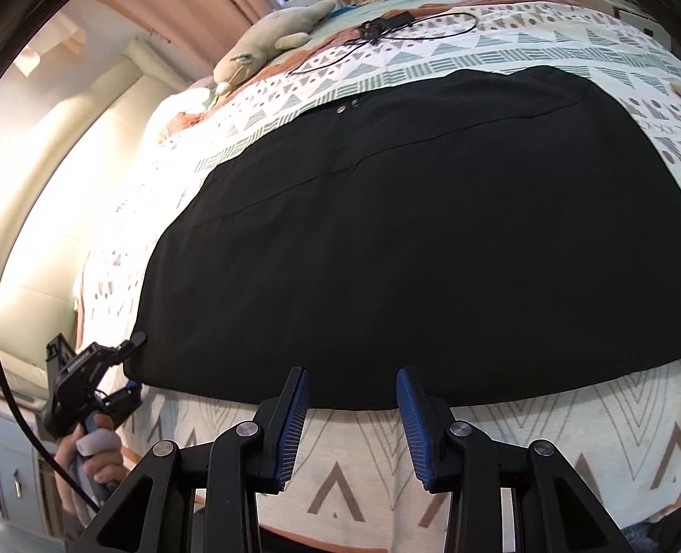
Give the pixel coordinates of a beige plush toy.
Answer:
(267, 40)

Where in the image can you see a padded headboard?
(66, 176)

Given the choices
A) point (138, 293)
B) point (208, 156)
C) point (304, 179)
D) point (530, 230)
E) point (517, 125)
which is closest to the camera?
point (530, 230)

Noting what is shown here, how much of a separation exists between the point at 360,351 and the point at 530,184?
0.18m

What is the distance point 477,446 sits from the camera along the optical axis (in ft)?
0.20

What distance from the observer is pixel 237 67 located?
2.818 feet

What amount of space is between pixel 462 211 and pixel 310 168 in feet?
0.62

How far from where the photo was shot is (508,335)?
15.1 cm

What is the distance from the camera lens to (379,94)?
1.096 feet

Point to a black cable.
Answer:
(384, 26)

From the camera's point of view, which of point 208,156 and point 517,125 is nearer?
point 517,125

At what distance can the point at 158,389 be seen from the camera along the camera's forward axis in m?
0.29

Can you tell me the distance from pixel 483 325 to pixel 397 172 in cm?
15.7

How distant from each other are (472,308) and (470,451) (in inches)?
4.87

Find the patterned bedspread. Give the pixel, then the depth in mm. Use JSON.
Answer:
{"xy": [524, 422], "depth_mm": 127}

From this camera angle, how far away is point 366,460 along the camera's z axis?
16.0 cm

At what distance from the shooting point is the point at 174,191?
611 millimetres

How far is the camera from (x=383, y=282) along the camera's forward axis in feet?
0.68

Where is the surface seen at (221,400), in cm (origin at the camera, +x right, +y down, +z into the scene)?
(-11.2, 11.3, 23.5)

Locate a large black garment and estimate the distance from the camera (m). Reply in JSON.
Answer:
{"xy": [421, 232], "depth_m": 0.211}

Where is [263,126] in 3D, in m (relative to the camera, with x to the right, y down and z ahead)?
(-0.155, -0.306, 0.513)

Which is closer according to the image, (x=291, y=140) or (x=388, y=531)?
(x=388, y=531)
